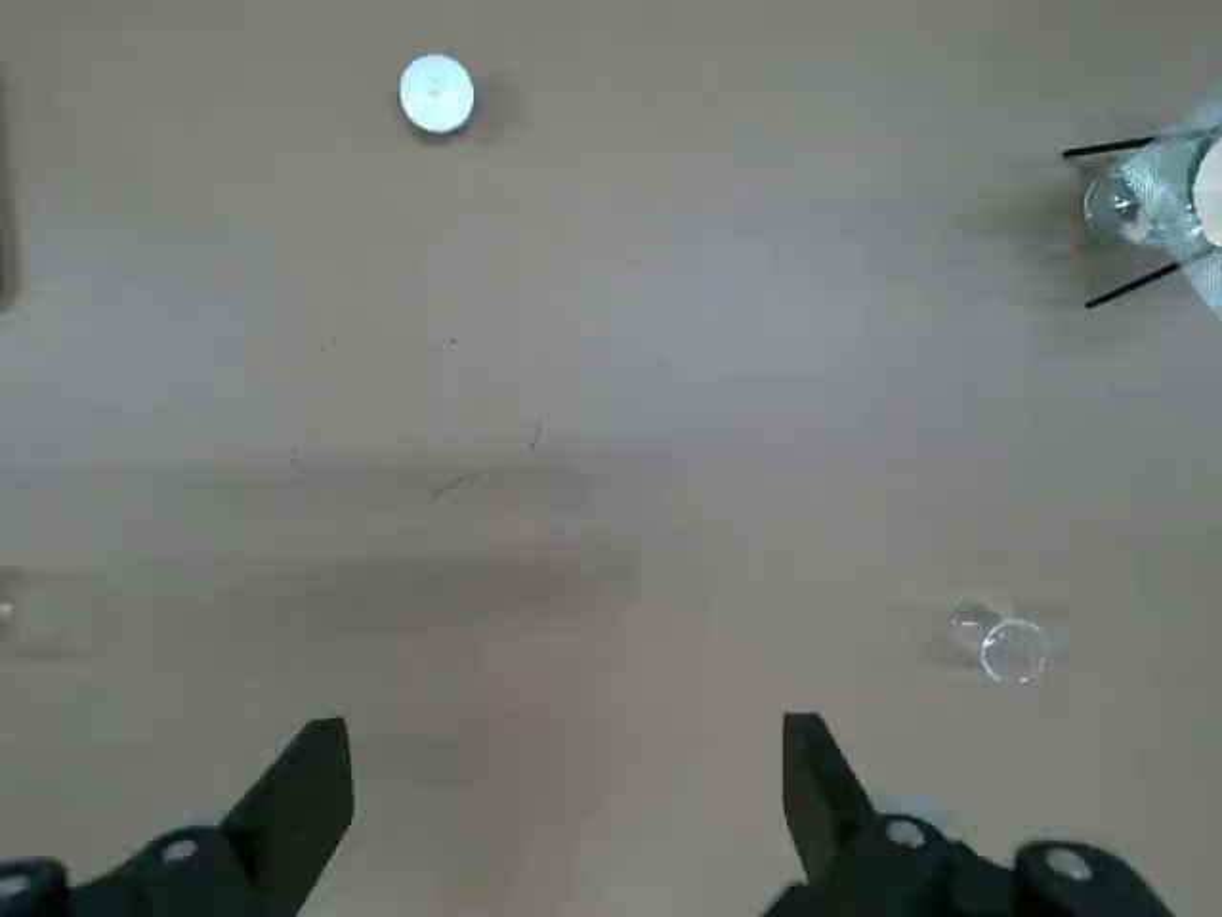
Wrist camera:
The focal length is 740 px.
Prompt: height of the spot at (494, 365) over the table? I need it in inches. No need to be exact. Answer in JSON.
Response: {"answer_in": 0}

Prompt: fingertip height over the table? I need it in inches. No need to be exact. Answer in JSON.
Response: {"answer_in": 17}

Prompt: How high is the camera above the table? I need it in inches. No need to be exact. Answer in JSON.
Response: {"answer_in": 23}

